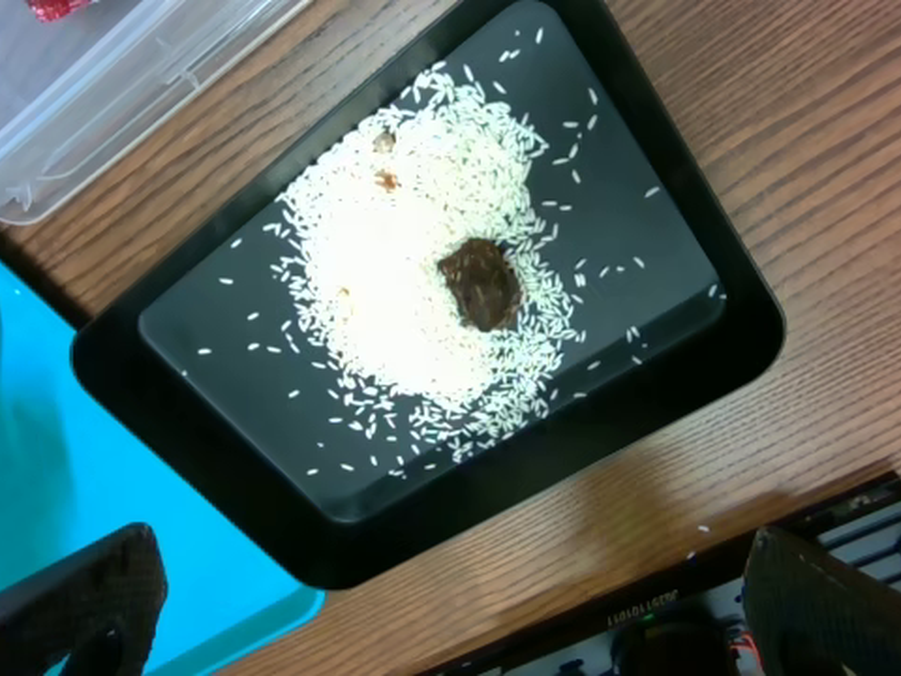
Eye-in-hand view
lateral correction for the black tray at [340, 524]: left: 7 cm
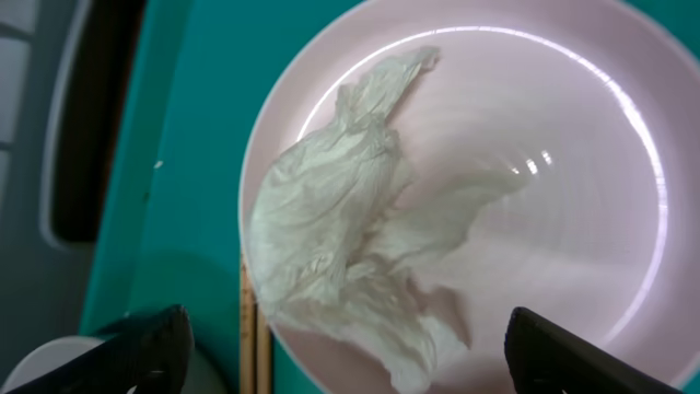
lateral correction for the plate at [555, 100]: right: 9 cm
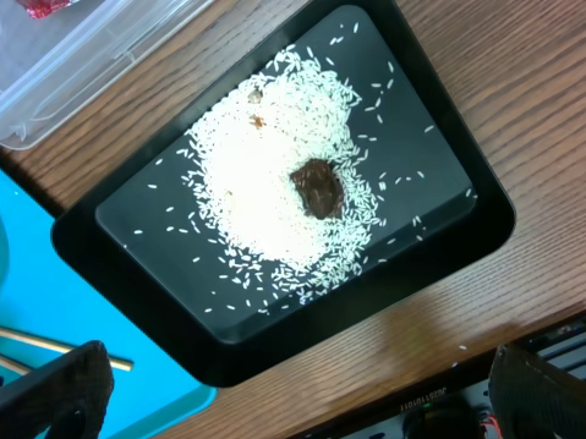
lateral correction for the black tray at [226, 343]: left: 7 cm
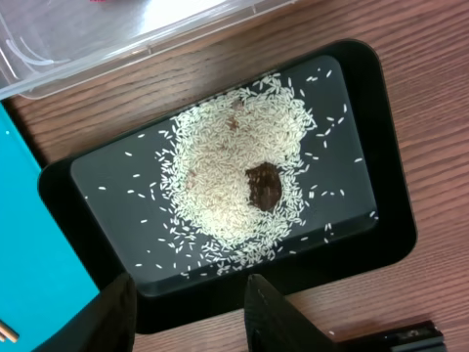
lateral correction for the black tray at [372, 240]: right: 17 cm
